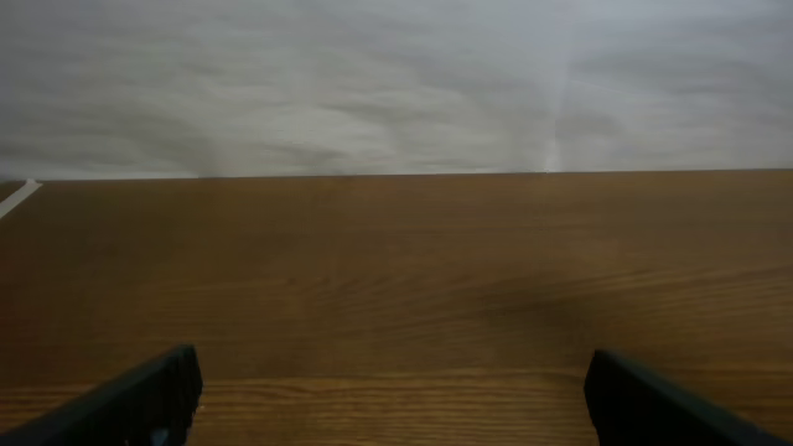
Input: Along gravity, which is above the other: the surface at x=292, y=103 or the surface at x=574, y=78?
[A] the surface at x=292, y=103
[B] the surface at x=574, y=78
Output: B
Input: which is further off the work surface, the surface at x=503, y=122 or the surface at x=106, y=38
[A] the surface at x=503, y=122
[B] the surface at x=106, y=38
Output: B
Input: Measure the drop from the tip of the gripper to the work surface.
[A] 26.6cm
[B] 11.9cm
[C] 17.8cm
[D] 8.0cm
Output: C
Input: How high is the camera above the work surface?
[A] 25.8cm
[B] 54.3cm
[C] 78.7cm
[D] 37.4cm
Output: A
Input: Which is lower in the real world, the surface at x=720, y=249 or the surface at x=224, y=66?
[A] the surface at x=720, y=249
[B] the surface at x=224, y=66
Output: A
